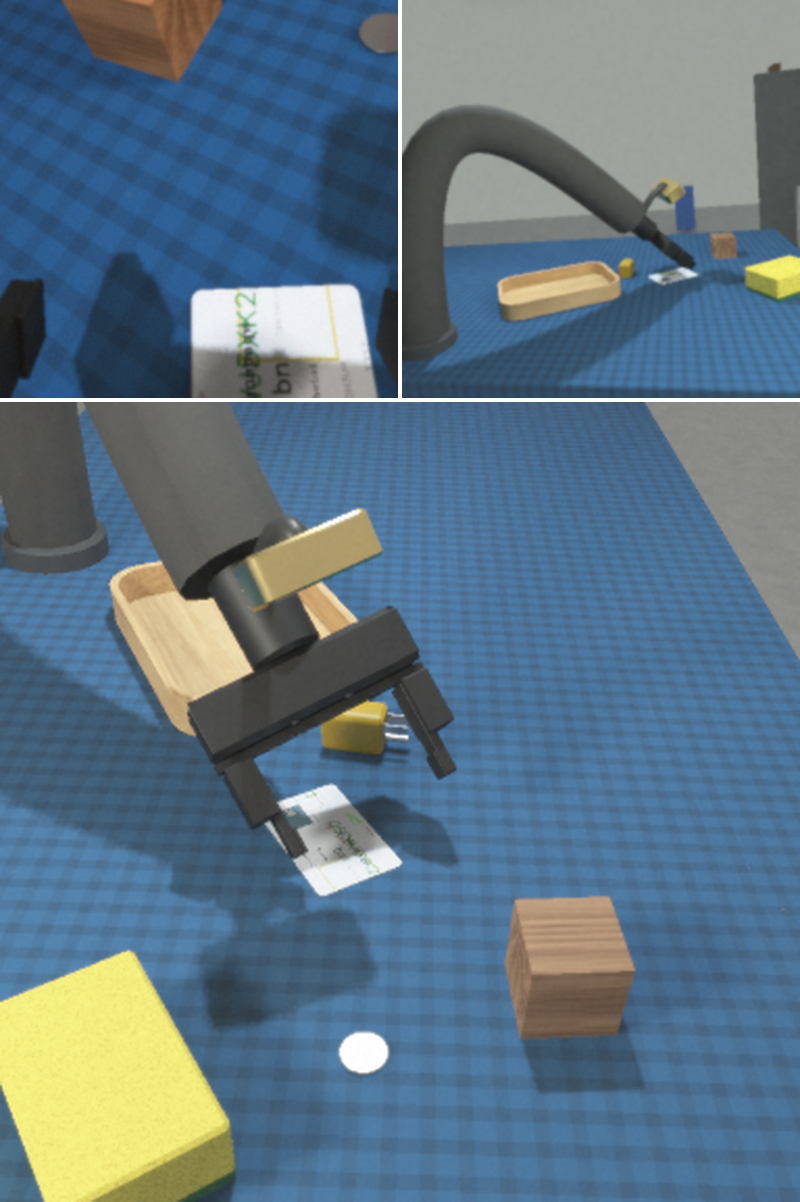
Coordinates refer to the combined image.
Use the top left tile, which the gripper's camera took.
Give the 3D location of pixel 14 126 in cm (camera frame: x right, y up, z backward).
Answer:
(-8.5, 3.3, -21.2)

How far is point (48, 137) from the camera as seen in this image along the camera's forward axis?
206mm

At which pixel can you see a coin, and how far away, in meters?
(386, 34), 0.193 meters

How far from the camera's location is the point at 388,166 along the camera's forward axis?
0.174 metres

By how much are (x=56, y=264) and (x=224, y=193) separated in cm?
6.8

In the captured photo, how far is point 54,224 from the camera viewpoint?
0.620ft

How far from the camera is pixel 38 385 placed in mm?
168

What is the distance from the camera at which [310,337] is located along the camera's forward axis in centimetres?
15.7

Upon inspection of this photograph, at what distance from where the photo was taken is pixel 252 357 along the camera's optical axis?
6.22 inches

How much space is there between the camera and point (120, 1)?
167mm

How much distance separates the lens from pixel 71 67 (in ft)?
0.722

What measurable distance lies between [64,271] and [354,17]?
16.1cm

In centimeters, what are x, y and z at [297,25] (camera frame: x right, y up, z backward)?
(4.5, 7.8, -20.5)
